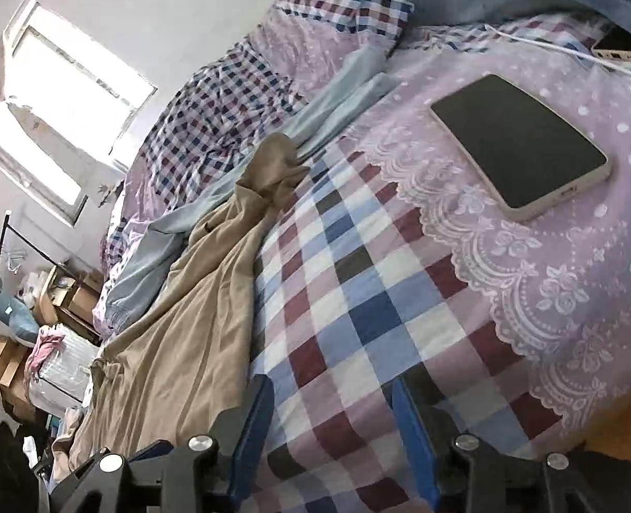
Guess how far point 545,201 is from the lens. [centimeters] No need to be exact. ~13 centimeters.
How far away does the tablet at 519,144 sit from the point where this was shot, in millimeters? ~164 millimeters.
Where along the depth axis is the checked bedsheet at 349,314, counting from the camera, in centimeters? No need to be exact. ~18 centimeters.
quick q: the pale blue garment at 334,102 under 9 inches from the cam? No.
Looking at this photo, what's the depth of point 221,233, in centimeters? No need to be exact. ~40 centimeters.
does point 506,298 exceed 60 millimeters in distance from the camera Yes.
